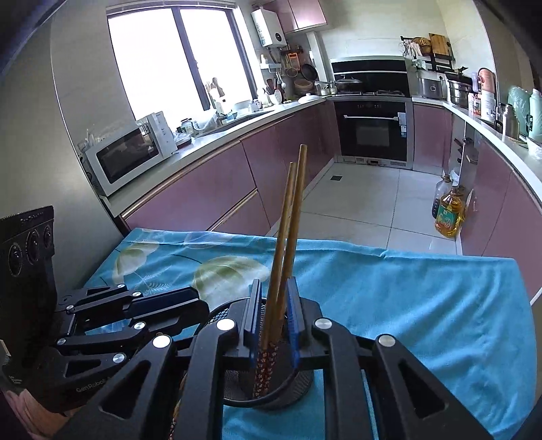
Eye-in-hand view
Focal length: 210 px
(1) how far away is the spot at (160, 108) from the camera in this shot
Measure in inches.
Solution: The depth is 46.6 inches.
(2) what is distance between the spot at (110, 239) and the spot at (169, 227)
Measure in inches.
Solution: 11.9 inches
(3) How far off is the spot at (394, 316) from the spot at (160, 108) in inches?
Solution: Best guess: 68.4 inches.
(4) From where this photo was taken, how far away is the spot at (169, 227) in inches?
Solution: Approximately 31.8 inches.
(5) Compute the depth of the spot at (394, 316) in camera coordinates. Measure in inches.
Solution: About 7.9 inches.
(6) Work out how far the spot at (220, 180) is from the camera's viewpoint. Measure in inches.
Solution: 39.2 inches, roughly.
